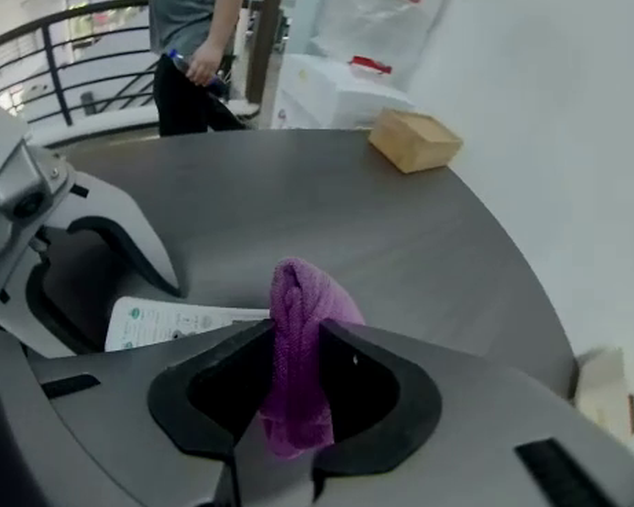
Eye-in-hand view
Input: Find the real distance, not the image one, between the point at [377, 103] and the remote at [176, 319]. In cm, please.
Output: ~52.3 cm
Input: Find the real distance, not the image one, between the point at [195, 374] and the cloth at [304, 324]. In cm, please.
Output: ~6.5 cm
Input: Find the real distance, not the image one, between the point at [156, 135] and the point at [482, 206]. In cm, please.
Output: ~195.4 cm
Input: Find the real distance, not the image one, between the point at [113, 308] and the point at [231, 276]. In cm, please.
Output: ~10.8 cm
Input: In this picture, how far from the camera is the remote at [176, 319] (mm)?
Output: It's 131 mm away.
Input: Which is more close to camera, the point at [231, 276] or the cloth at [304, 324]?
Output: The cloth at [304, 324] is in front.
